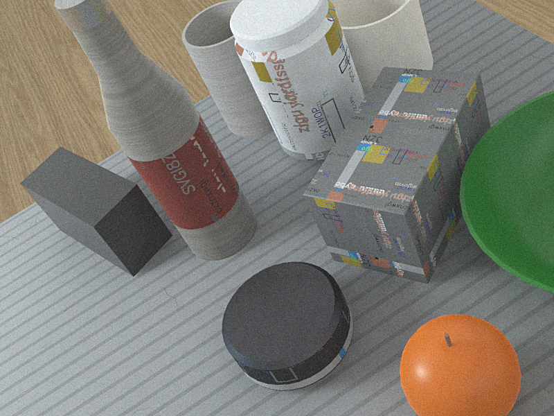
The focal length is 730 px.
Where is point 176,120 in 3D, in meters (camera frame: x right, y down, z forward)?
(-0.068, -0.059, 0.494)

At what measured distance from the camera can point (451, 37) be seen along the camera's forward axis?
66.9cm

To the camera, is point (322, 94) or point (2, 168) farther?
point (2, 168)

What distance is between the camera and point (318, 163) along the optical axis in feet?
2.031

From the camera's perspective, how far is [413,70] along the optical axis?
538 millimetres

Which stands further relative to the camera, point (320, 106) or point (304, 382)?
point (320, 106)

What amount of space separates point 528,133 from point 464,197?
81mm

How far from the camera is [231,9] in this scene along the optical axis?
648 millimetres

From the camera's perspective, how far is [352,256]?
20.61 inches

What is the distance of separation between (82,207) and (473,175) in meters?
0.300

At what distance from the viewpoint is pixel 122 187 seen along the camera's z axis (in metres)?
0.582

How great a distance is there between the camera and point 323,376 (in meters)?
0.475

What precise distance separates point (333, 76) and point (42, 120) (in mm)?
1633

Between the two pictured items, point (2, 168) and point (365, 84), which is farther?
point (2, 168)

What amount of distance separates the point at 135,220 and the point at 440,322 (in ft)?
0.908

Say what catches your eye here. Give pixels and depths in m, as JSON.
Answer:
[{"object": "bottle", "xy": [163, 135], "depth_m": 0.493}, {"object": "box", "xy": [399, 172], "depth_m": 0.474}, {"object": "block", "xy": [98, 209], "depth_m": 0.574}, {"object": "jar", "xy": [298, 71], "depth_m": 0.548}]

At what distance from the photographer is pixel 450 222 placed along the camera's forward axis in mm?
514

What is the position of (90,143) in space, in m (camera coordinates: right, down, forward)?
(-0.476, -0.164, 1.875)
